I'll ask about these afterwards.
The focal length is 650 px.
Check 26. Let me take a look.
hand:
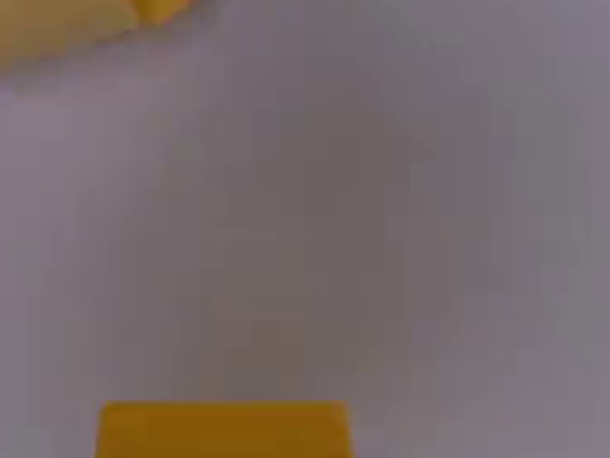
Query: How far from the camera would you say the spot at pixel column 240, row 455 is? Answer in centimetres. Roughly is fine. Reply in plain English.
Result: About 8 cm.
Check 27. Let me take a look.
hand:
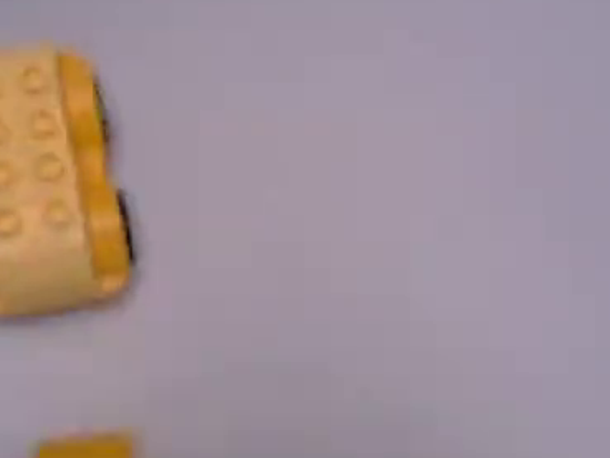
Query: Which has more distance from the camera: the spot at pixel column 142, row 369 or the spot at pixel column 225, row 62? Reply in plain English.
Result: The spot at pixel column 225, row 62.
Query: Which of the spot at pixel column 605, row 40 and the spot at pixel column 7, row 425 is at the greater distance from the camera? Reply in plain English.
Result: The spot at pixel column 605, row 40 is the farther one.
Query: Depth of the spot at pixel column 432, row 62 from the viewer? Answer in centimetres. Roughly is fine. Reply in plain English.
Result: Close to 30 cm.
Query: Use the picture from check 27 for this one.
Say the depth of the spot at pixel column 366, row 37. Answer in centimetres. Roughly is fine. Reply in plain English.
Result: The camera is 29 cm from the spot at pixel column 366, row 37.
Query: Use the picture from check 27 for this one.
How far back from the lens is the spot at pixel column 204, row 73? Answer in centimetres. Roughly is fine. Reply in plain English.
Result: I'd estimate 27 cm.
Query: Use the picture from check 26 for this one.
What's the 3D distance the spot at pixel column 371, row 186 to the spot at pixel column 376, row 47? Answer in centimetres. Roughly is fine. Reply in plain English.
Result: Roughly 3 cm in a straight line.
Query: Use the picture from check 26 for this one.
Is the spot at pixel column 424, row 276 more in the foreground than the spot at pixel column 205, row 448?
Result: no
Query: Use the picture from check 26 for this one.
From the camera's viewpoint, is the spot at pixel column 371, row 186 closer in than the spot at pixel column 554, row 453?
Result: yes
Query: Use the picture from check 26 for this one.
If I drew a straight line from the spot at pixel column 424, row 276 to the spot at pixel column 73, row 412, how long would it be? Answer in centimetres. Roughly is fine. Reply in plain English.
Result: About 8 cm apart.
